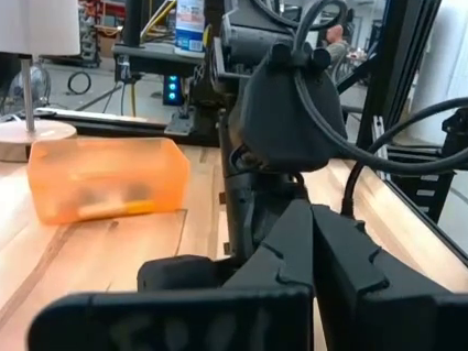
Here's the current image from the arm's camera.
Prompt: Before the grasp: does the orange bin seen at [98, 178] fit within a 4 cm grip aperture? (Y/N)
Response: N

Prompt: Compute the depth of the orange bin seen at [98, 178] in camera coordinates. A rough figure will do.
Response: around 42 cm

